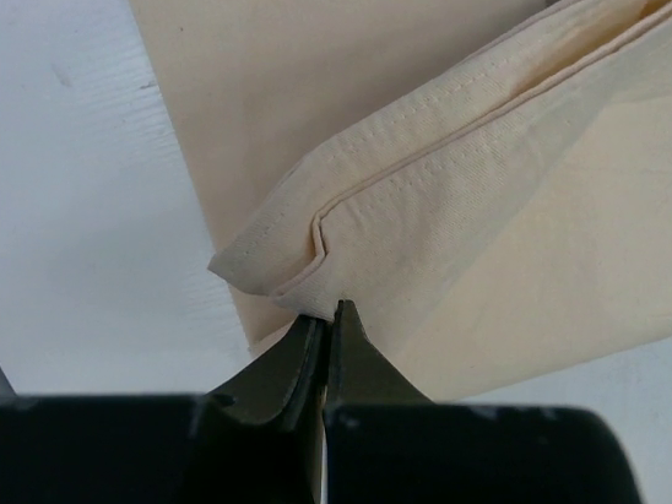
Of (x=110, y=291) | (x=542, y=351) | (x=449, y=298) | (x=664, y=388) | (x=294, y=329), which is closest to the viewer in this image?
(x=294, y=329)

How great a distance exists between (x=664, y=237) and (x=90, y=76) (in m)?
0.353

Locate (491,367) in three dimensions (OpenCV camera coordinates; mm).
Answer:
(109, 81, 334)

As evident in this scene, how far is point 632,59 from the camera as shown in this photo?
0.239 metres

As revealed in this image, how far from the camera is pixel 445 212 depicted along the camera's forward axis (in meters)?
0.206

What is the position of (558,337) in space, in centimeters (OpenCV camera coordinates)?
(15.5, 6.0, 32.8)

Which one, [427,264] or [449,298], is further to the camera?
[449,298]

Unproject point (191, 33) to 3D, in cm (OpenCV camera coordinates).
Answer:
(-7.4, -11.3, 25.0)

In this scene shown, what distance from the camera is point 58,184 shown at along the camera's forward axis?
26.3 centimetres

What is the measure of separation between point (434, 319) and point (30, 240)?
0.242 m

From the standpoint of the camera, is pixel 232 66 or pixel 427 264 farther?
pixel 232 66

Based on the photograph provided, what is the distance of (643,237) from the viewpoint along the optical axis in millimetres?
302

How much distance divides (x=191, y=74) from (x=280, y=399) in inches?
8.88

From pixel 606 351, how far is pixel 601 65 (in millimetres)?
207

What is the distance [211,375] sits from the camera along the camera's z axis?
30.8 cm

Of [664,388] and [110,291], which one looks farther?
[664,388]

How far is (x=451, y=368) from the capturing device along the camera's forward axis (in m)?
0.329

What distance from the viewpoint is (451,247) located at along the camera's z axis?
21.6 centimetres

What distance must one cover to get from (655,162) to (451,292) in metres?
0.146

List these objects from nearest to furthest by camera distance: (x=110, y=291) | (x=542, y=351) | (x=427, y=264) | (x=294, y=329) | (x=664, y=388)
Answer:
(x=294, y=329) < (x=427, y=264) < (x=110, y=291) < (x=542, y=351) < (x=664, y=388)

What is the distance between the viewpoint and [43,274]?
27.5 centimetres

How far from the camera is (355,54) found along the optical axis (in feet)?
0.868

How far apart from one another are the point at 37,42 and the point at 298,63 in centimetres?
13.0
